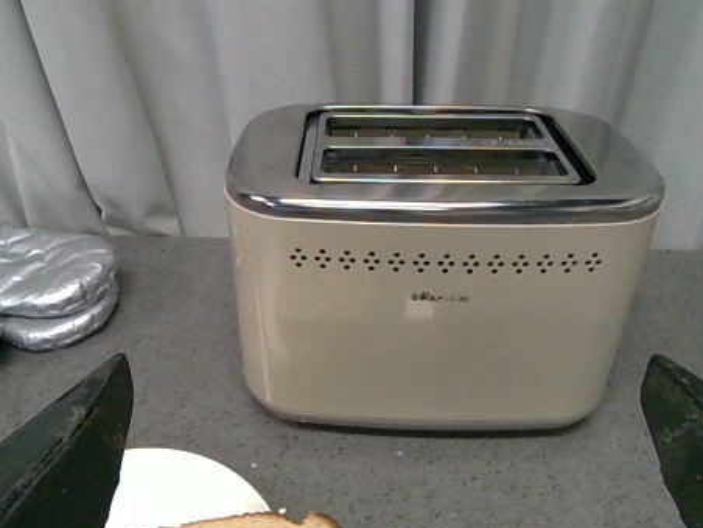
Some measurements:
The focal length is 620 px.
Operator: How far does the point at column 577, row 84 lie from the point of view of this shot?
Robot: 54.6 cm.
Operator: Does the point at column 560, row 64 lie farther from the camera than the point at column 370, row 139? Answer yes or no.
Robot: Yes.
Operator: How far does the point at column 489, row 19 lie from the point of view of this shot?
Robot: 55.0 cm.
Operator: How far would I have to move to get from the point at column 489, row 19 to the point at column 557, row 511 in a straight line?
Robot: 40.4 cm.
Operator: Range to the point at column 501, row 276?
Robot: 34.5 cm.
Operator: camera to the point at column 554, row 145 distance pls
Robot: 38.8 cm.
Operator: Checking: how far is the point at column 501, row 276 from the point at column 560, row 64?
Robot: 29.6 cm.
